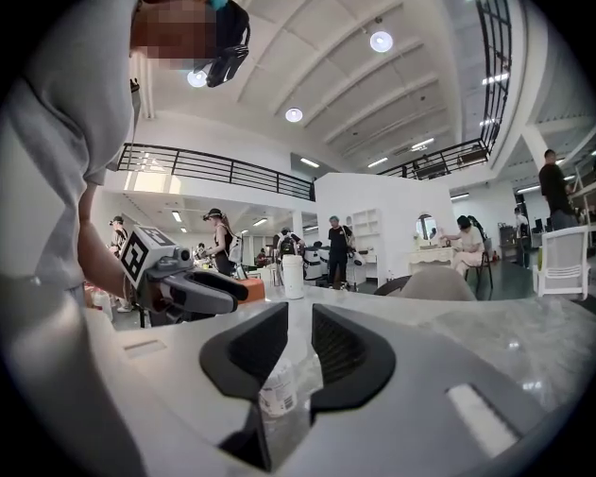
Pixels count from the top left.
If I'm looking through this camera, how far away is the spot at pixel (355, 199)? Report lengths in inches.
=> 146.9 in
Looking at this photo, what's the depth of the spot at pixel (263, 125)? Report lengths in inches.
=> 166.3 in
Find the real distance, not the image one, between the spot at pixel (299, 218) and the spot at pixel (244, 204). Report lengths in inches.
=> 71.9 in
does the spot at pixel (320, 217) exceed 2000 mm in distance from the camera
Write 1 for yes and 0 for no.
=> 1
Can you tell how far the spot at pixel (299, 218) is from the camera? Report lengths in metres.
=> 4.663 m
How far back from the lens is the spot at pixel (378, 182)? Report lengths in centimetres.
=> 318.9 cm
